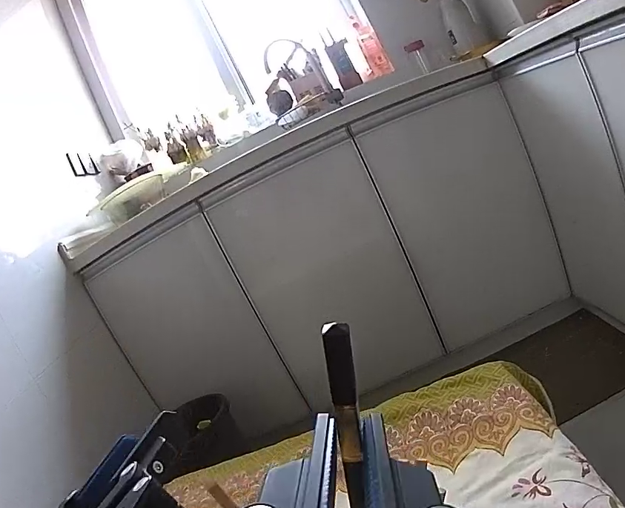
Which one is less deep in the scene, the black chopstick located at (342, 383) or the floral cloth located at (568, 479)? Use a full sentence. Of the black chopstick located at (342, 383) and the floral cloth located at (568, 479), nearest the camera position is the black chopstick.
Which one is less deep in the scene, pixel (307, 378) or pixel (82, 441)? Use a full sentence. Of pixel (307, 378) and pixel (82, 441), nearest the camera position is pixel (82, 441).
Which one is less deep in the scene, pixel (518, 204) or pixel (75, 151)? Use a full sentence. Of pixel (518, 204) and pixel (75, 151), nearest the camera position is pixel (518, 204).
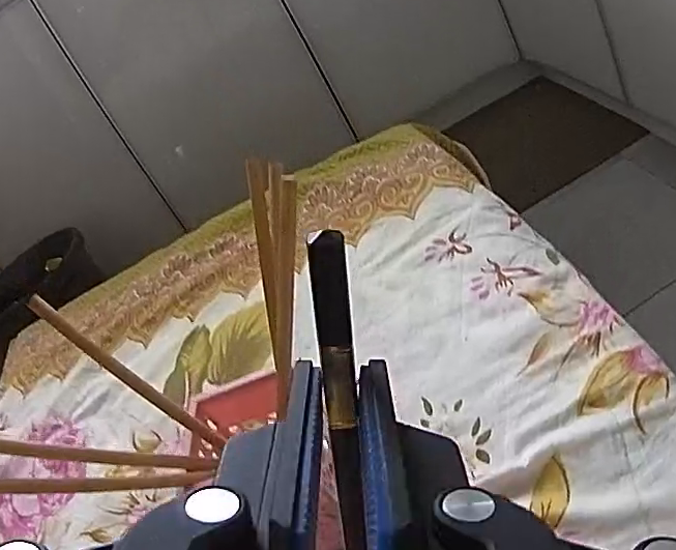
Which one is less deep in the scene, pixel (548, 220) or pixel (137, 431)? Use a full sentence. Of pixel (548, 220) and pixel (137, 431), nearest the camera position is pixel (137, 431).
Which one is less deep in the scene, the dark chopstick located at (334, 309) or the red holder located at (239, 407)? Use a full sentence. Of the dark chopstick located at (334, 309) and the red holder located at (239, 407), nearest the camera position is the dark chopstick.
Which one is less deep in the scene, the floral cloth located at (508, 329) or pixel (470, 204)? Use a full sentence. Of the floral cloth located at (508, 329) and pixel (470, 204), nearest the camera position is the floral cloth located at (508, 329).
